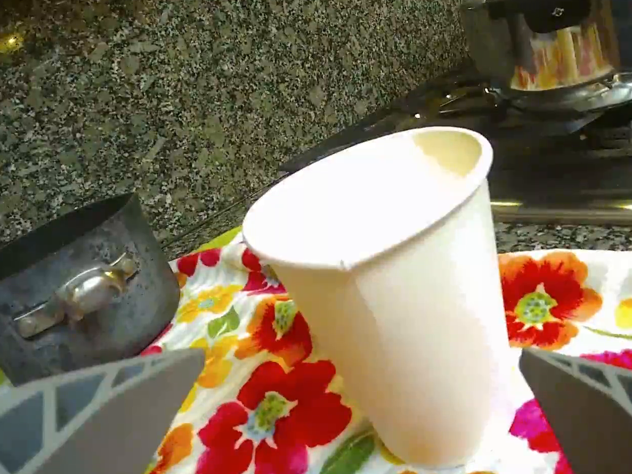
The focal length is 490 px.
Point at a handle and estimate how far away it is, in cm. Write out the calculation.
Location: (100, 284)
Edges: (16, 330), (138, 264)
Span in the image = sqrt((138 - 16)^2 + (330 - 264)^2) = 139 px
Actual span ≈ 8.7 cm
Distance = focal length * actual span / span in the image = 490 * 8.7 / 139 = 30.7 cm
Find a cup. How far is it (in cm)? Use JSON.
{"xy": [412, 358], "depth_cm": 14.5}
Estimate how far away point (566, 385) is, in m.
0.093
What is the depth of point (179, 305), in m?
0.386
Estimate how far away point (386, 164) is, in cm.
19.5
